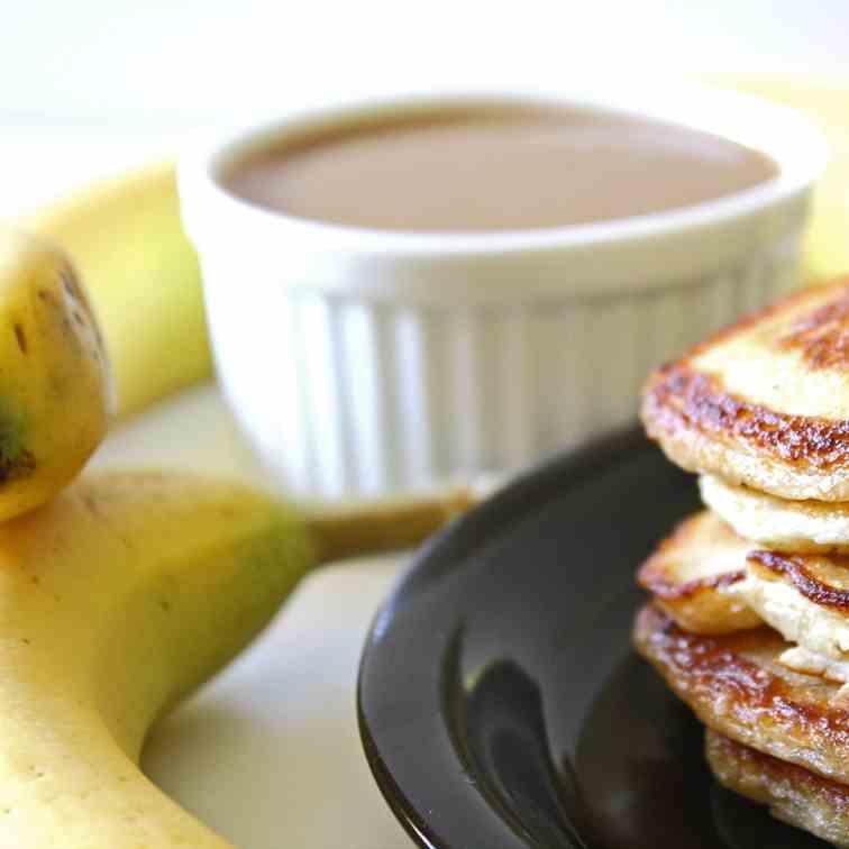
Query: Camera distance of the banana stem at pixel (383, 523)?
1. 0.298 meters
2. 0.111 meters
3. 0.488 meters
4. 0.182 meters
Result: 1
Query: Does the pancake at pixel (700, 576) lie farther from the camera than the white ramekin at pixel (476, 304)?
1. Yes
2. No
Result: 2
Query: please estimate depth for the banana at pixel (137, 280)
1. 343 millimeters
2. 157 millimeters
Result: 1
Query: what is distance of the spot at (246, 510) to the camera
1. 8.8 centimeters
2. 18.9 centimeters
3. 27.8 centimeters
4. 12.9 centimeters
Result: 3
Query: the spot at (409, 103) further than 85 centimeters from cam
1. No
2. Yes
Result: 1
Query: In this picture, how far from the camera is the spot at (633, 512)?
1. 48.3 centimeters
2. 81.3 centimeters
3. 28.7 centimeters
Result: 3
